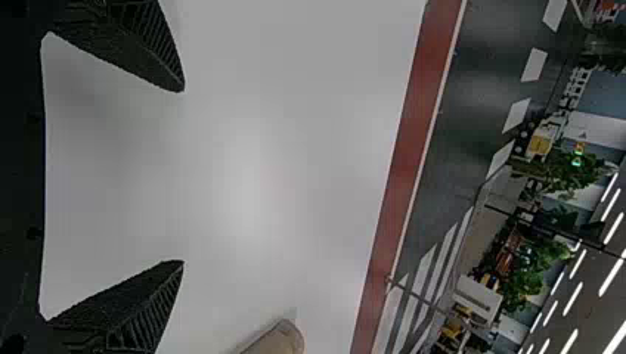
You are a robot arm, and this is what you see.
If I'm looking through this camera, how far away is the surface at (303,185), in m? 0.367
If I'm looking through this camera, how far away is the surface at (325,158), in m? 0.377
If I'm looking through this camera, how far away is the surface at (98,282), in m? 0.238
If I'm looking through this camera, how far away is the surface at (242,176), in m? 0.303
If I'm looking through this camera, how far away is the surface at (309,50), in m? 0.300
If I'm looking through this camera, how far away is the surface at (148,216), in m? 0.249
